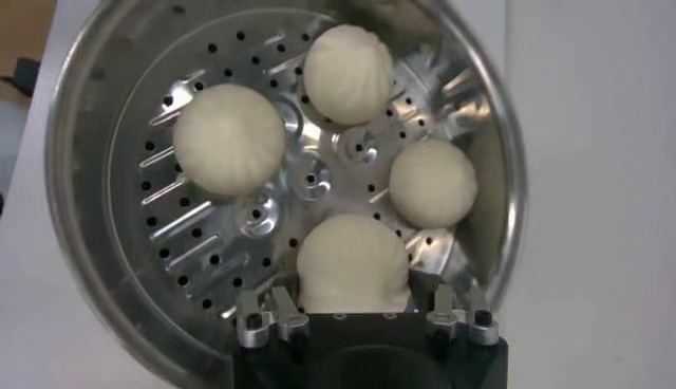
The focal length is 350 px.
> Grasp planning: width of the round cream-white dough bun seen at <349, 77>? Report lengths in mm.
Probably around 68 mm.
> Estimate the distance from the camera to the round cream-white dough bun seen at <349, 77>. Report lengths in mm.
256 mm, roughly.
